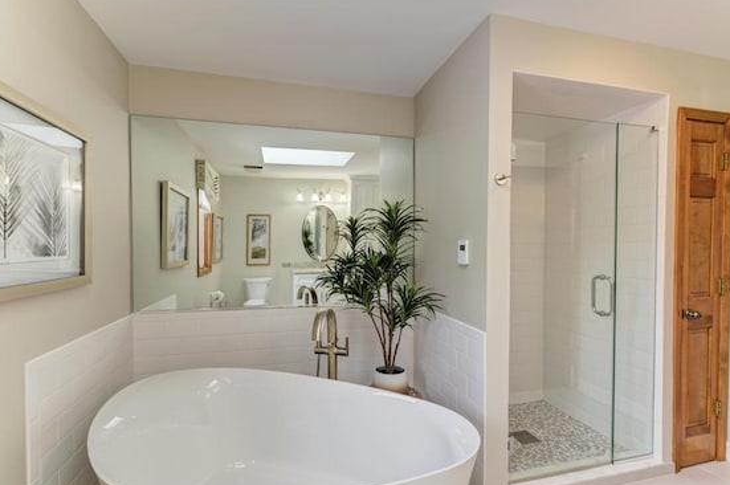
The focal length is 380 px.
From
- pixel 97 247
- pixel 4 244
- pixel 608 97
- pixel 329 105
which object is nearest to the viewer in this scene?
pixel 4 244

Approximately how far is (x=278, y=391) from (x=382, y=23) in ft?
6.38

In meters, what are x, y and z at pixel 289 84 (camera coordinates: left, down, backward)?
(0.50, -1.04, -2.52)

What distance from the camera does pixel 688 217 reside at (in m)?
2.19

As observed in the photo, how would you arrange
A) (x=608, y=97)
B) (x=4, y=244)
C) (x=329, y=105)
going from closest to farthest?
(x=4, y=244) → (x=608, y=97) → (x=329, y=105)

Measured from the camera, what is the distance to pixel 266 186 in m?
2.58

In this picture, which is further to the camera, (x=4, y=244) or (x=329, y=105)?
(x=329, y=105)

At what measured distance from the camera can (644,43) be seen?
2.10 meters

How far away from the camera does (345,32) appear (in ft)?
6.44

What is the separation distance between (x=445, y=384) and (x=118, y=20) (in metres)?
2.56

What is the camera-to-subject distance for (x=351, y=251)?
2.56 meters

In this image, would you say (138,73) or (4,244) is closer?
(4,244)

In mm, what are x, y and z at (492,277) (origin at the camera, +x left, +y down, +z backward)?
(-614, 171, -1838)

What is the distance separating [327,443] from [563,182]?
2459 millimetres

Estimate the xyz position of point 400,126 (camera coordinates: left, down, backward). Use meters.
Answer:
(-0.25, -0.82, -2.73)

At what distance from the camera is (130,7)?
5.72 feet

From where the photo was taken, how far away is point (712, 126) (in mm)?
2258

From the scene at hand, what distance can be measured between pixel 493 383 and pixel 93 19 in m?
2.60

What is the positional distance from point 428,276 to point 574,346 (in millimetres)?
1287

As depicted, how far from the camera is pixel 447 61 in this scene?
2.24 meters

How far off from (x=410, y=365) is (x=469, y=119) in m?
1.72

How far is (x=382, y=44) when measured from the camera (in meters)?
2.07

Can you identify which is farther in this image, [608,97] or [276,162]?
[276,162]
